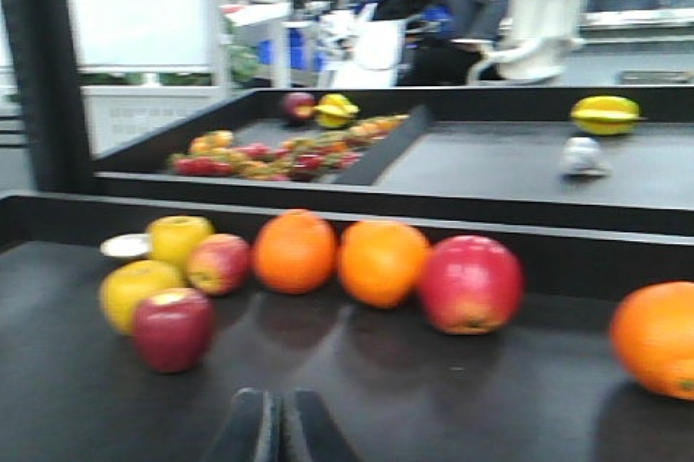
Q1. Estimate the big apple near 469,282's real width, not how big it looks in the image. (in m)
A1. 0.099

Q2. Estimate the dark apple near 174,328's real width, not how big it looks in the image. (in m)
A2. 0.076

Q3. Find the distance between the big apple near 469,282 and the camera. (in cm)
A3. 67.5

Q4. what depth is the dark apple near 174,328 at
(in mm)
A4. 658

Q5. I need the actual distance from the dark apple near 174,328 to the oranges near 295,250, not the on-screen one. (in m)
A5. 0.194

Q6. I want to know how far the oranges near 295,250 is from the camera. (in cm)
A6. 79.6

